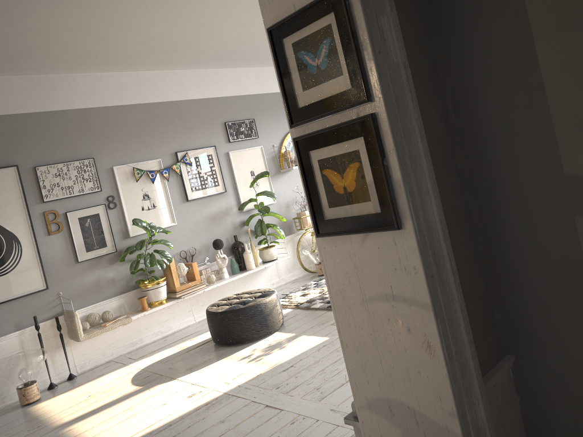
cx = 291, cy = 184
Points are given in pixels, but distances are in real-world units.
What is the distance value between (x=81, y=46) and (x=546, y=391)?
4.47 m

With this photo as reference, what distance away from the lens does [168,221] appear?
582 centimetres

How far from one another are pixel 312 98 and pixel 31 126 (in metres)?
4.27

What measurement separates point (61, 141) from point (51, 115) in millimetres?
276

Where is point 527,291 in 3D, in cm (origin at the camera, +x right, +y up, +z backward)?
(81, -37, -173)

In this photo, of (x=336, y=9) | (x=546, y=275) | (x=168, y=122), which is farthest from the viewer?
(x=168, y=122)

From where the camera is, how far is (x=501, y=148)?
170 cm

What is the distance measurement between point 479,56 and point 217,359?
3566 millimetres

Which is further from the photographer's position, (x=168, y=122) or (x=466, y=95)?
(x=168, y=122)

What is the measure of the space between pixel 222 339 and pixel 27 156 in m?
2.62

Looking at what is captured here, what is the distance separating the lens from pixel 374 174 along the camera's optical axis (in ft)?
5.06

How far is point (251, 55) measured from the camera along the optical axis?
6.37 m

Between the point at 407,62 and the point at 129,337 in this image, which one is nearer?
the point at 407,62

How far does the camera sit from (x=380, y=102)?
4.89 feet

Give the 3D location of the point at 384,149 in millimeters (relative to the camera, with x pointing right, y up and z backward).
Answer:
(279, 103, -1512)

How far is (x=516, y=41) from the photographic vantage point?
1.61 meters

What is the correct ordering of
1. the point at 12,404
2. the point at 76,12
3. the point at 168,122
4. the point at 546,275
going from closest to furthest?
the point at 546,275 < the point at 76,12 < the point at 12,404 < the point at 168,122

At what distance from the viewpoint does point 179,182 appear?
6017mm

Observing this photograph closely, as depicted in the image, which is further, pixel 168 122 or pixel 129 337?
pixel 168 122

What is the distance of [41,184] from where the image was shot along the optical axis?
497cm

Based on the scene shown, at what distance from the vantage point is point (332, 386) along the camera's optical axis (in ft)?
10.8

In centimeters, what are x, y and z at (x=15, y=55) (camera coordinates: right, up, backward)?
(-243, 113, -442)

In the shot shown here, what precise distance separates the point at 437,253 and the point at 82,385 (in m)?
4.14
